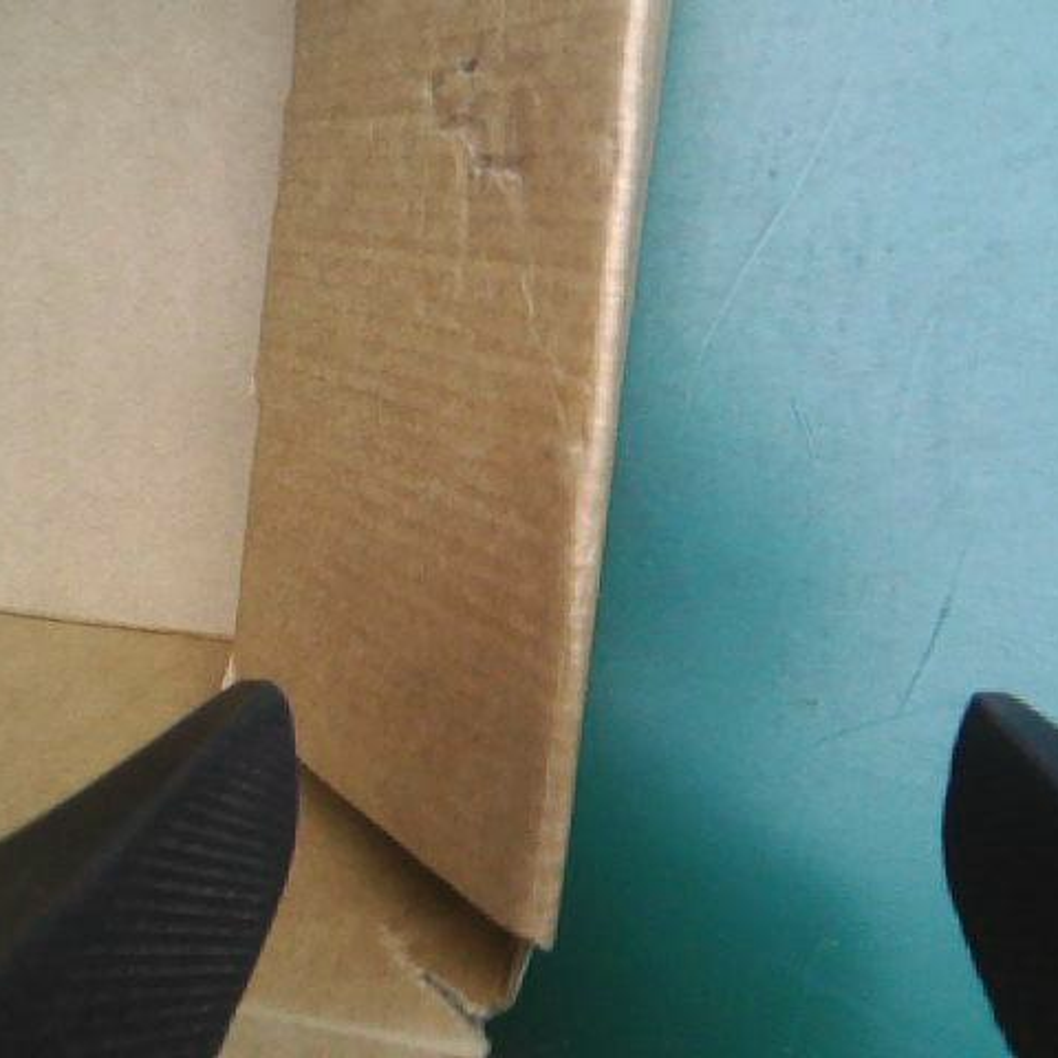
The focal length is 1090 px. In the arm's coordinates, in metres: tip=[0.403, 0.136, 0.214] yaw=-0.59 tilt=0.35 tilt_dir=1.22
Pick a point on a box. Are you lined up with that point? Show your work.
Box: pixel (159, 512)
Where the gripper would land: (659, 607)
Error right in the picture ≈ -0.113 m
Error up in the picture ≈ 0.019 m
Picture right, in the arm's axes = (cos(yaw), sin(yaw)) = (cos(-0.59), sin(-0.59)) = (0.831, -0.556)
Picture up, in the arm's axes = (-sin(yaw), cos(yaw)) = (0.556, 0.831)
Move = error right × picture right + error up × picture up = -0.113 × (0.831, -0.556) + 0.019 × (0.556, 0.831) = (-0.083, 0.079) m
New position = tip + move = (0.403, 0.136) + (-0.083, 0.079) = (0.320, 0.215) m
Length of the move = √((-0.083)² + 0.079²) = 0.115 m
Lined up (within 0.02 m)? 0.115 ≥ 0.02, so no
